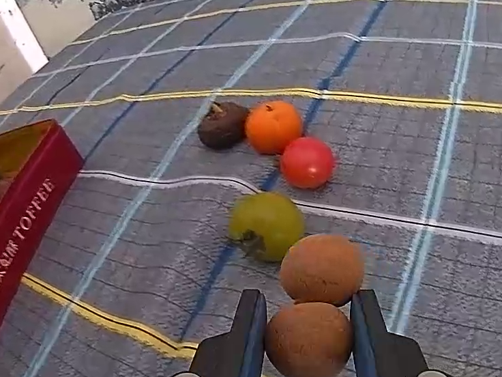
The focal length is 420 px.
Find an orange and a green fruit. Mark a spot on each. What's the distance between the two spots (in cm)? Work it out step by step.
Orange: at (273, 124), depth ≈ 27.3 cm
Green fruit: at (266, 222), depth ≈ 20.6 cm
Offset across the image ≈ 6.0 cm
Depth offset = 27.3 - 20.6 = 6.7 cm
Total distance = √(offset across the image² + depth offset²) = √(6.0² + 6.7²) = 9.0 cm
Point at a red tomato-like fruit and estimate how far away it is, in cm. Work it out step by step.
Position in the image: (307, 161)
Opposite edges: (282, 154), (333, 172)
Apparent size = √((333 - 282)² + (172 - 154)²) = 54 px
True size ≈ 3.2 cm
Distance = focal length × true size / apparent size = 420 × 3.2 / 54 = 24.9 cm
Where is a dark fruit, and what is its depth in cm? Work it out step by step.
Position in the image: (220, 130)
Opposite edges: (218, 149), (225, 102)
Apparent size = √((225 - 218)² + (149 - 102)²) = 48 px
True size ≈ 3.6 cm
Distance = focal length × true size / apparent size = 420 × 3.6 / 48 = 31.5 cm
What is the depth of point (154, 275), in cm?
23.1
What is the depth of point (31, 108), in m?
0.508
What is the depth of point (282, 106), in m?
0.280
